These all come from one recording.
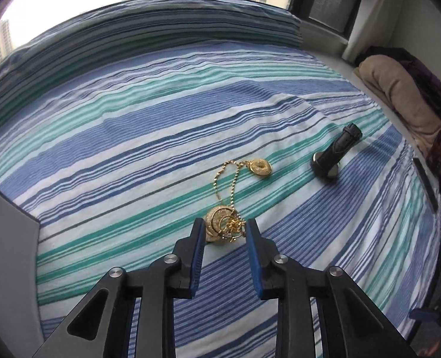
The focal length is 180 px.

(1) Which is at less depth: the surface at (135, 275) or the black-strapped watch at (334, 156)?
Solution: The surface at (135, 275)
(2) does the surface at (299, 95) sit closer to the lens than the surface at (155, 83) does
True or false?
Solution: False
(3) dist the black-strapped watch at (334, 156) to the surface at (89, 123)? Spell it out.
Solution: Thirty centimetres
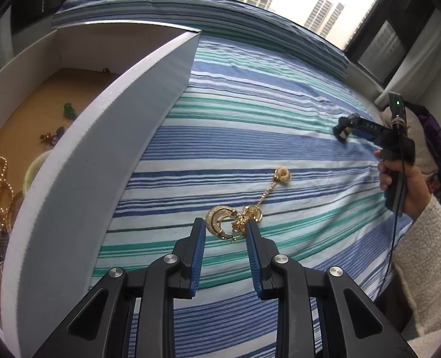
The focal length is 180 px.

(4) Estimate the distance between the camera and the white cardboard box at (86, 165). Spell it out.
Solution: Nine centimetres
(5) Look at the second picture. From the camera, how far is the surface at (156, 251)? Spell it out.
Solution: Fifteen centimetres
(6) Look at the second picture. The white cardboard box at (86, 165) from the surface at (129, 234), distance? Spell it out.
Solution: Eight centimetres
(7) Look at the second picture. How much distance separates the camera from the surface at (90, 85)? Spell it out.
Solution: Twenty-two centimetres
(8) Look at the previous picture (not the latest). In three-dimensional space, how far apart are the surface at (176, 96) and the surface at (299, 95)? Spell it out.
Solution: Twenty-two centimetres
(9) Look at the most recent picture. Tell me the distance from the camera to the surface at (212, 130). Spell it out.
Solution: Twenty-four centimetres
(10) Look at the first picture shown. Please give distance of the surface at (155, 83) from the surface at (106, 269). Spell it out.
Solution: Twenty-six centimetres
